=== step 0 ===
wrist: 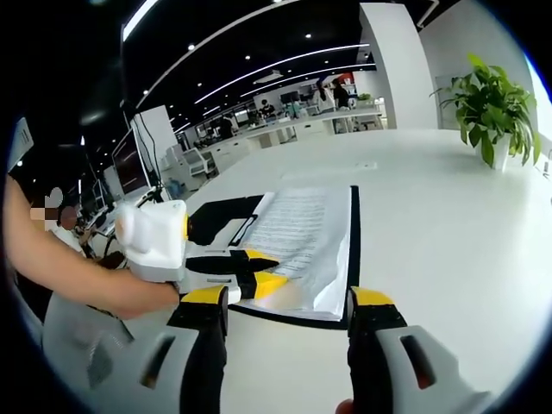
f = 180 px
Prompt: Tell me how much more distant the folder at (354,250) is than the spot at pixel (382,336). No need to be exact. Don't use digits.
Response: seven inches

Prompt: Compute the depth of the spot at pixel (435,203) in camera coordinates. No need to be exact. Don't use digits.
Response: ten inches

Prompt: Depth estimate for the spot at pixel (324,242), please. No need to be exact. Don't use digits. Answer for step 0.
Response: ten inches

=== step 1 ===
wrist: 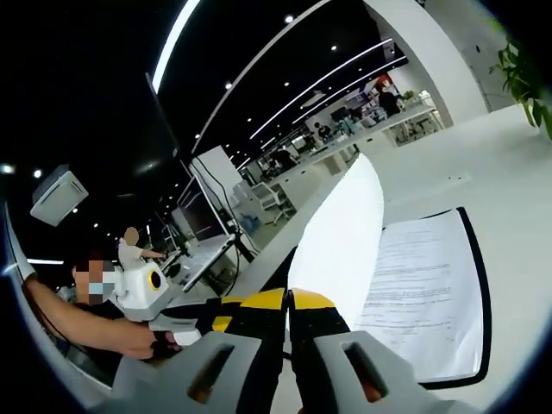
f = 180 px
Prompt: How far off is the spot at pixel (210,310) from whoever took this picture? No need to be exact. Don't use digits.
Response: eight inches

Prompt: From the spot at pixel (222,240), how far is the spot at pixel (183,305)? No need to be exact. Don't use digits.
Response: sixteen inches

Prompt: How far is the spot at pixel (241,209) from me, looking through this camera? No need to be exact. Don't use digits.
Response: one hundred sixty-four inches

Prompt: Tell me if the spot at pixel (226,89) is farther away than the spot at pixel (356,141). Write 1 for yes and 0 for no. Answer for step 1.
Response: 1

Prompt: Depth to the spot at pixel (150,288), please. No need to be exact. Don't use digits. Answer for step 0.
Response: five inches

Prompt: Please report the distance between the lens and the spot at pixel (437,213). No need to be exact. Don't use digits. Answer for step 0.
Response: nine inches

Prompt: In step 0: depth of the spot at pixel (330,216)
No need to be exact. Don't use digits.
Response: thirteen inches

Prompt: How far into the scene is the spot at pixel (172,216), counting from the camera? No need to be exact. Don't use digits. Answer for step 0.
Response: six inches

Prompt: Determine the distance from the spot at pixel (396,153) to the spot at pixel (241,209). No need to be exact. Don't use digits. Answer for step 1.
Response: one hundred forty-seven inches

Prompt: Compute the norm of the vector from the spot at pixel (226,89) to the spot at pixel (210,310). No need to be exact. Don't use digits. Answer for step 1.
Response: one hundred thirty-four inches

